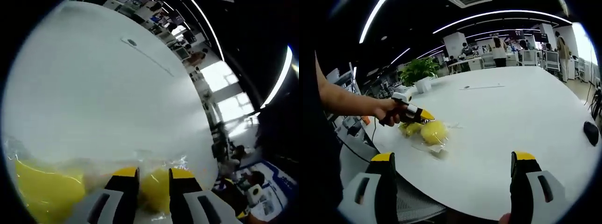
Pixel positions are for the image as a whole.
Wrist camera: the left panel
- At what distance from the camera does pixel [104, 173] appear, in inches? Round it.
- 4 inches.
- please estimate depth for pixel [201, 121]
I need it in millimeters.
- 502 millimeters.
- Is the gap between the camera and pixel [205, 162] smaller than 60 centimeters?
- Yes.
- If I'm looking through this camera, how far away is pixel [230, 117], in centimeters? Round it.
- 339 centimeters.
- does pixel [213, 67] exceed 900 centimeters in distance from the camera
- No.
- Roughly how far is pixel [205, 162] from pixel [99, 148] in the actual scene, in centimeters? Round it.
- 42 centimeters.
